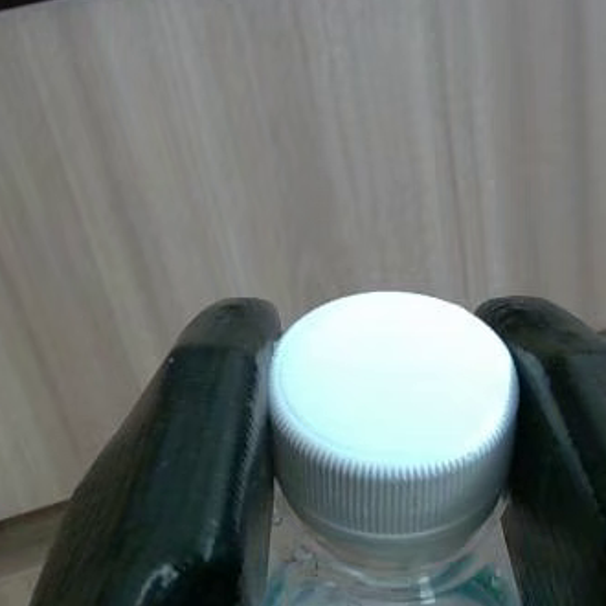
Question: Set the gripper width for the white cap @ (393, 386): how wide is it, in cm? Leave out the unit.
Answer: 2.4

